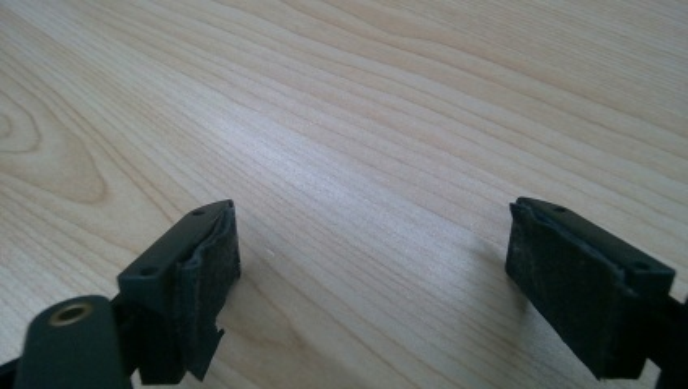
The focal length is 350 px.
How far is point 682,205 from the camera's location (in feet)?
0.375

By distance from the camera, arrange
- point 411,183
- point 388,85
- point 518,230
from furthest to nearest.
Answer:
point 388,85 → point 411,183 → point 518,230

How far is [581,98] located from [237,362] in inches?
5.98

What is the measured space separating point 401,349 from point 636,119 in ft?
0.404

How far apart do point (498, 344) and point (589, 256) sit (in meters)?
0.042

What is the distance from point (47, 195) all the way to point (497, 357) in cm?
14.5

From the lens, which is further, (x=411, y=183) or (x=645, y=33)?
(x=645, y=33)

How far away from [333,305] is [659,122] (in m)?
0.138

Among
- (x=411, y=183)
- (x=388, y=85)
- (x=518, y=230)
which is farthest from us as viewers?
(x=388, y=85)

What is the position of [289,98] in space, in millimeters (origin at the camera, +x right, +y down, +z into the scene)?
(-20, -37, 134)

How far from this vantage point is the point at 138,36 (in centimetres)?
15.0

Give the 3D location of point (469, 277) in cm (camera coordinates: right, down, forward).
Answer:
(3.7, 2.4, 10.3)

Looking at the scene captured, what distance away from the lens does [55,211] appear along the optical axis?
110 millimetres

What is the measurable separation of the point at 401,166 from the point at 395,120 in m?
0.020

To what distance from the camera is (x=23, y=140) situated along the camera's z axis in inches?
4.86

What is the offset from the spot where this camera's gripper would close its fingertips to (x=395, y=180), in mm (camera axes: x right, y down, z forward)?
(8, -13, 5)

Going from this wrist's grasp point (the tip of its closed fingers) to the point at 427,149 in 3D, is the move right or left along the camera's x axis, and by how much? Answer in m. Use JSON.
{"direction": "right", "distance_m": 0.021}

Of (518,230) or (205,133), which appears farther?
(205,133)

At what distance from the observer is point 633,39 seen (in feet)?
0.496

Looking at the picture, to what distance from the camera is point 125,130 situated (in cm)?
12.6

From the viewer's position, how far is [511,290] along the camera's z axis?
0.101 metres

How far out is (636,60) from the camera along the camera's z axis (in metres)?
0.145

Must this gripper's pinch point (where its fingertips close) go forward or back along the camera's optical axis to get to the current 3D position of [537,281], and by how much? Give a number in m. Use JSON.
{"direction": "back", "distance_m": 0.033}

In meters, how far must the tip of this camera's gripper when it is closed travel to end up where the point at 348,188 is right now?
0.013

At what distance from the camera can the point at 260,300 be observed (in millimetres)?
99

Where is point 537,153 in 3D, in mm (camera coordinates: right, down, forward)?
(69, -15, 123)

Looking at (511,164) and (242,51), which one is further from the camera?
(242,51)
